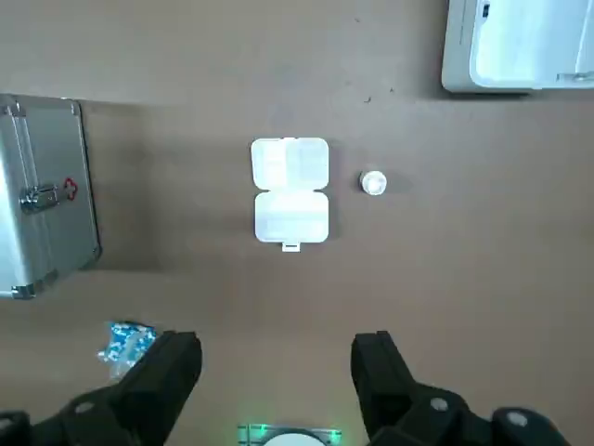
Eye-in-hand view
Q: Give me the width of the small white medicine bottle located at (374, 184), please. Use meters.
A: 0.038 m.
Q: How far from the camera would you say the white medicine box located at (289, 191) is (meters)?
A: 0.533 m.
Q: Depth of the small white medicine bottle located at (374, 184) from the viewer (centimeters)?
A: 48.4 cm.
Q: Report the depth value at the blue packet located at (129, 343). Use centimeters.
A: 60.8 cm.
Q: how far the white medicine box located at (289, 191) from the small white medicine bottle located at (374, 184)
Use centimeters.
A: 12.6 cm.
